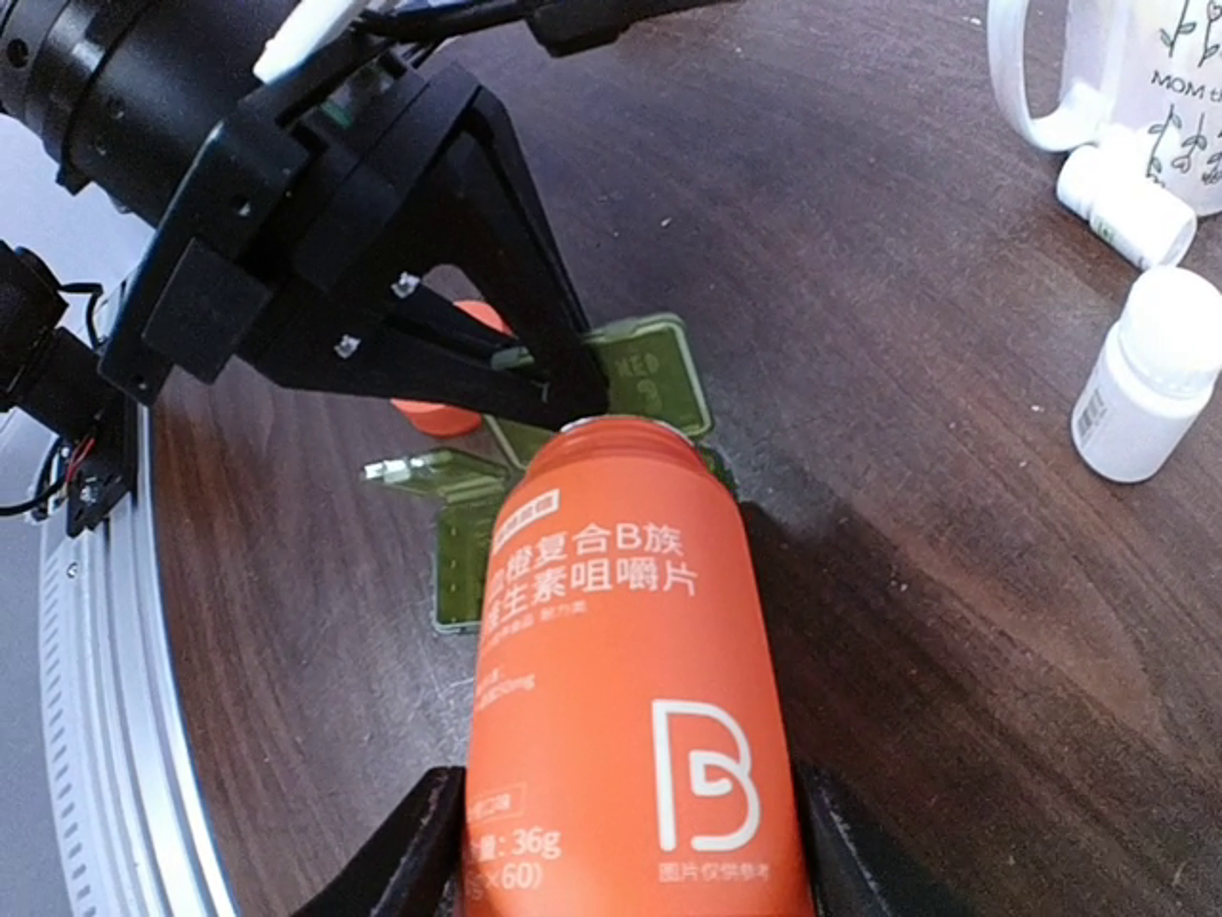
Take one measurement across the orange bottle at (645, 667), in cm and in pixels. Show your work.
Real span ≈ 4.5 cm
Opposite edges: (478, 667), (770, 667)
Span in the image = 770 − 478 = 292 px
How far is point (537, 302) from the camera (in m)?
0.13
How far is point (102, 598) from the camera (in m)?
0.27
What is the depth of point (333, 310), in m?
0.12
